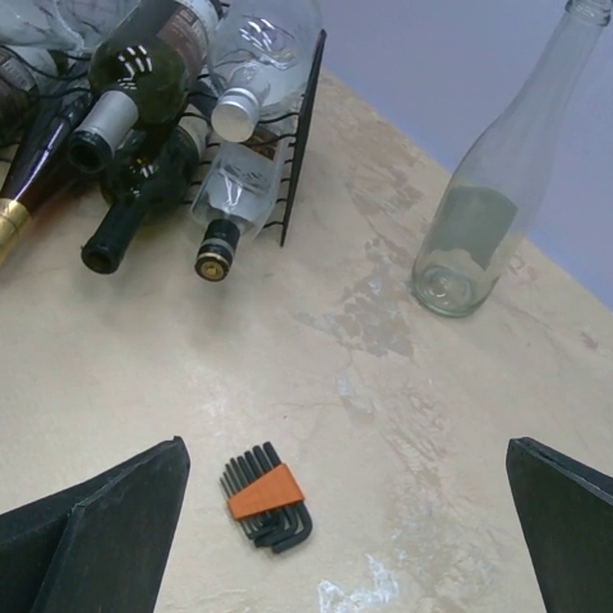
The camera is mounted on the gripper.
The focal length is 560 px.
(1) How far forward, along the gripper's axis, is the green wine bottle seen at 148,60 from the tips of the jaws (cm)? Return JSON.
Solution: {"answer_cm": 36.9}
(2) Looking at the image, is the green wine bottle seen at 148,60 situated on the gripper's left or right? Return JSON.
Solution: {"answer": "left"}
